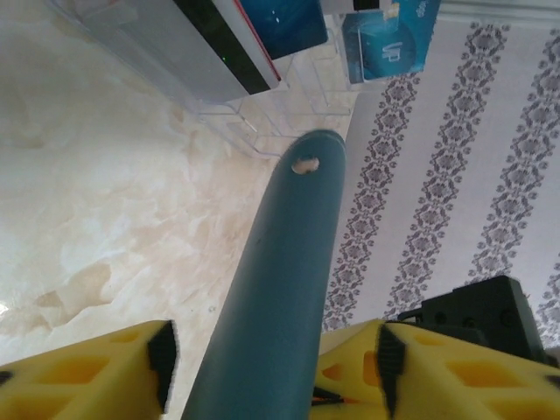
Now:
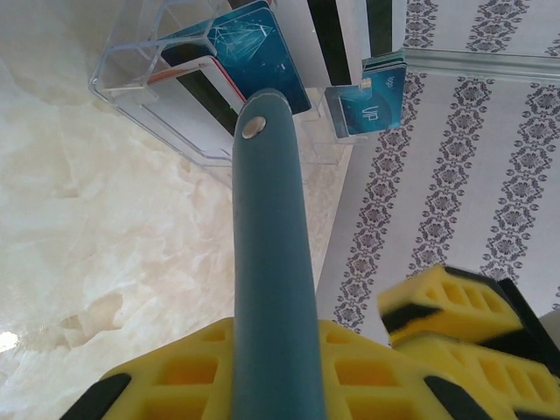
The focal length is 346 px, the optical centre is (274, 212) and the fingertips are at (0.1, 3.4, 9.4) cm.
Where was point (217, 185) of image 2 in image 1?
[215, 139]
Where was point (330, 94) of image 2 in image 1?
[349, 25]
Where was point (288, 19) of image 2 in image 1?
out of view
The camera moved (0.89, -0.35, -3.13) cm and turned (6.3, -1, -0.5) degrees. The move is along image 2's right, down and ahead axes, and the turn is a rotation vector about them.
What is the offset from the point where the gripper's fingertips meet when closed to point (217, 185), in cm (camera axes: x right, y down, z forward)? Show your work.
In image 1: (215, 139)
Lens distortion: small
With the camera's turn undone = (215, 139) rotated by (-6.3, 1, 0.5) degrees = (223, 178)
Parallax in y = 178 - 185 = -7 px, too small to triangulate
Depth ~ 28.1 cm
Right of the camera = (x - centre x) * depth / focal length = (217 - 274) * 28.1 / 346 = -4.6 cm
Down from the camera = (y - centre y) * depth / focal length = (185 - 212) * 28.1 / 346 = -2.2 cm
Offset = (right, down, depth) - fingertips = (-4.6, -2.2, 28.1) - (0.1, 3.4, 9.4) = (-4.7, -5.6, 18.7) cm
Would closing now pinch that exact spot? no
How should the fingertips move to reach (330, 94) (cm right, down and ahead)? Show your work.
In image 1: (349, 25)
Lens distortion: small
With the camera's turn undone = (349, 25) rotated by (-6.3, 1, 0.5) degrees = (353, 72)
Parallax in x = 353 - 330 = 23 px
Pixels from centre = 353 - 274 = 79 px
Depth = (focal length * move right - pixels from centre * move ahead) / parallax = (346 * 0.89 - 79 * (-3.13)) / 23 = (307.94 - (-247.27)) / 23 = 555.21 / 23 = 24.1 cm
Right of the camera = (x - centre x) * depth / focal length = (330 - 274) * 24.1 / 346 = 3.9 cm
Down from the camera = (y - centre y) * depth / focal length = (94 - 212) * 24.1 / 346 = -8.2 cm
Offset = (right, down, depth) - fingertips = (3.9, -8.2, 24.1) - (0.1, 3.4, 9.4) = (3.8, -11.6, 14.7) cm
Would closing now pinch that exact spot? no
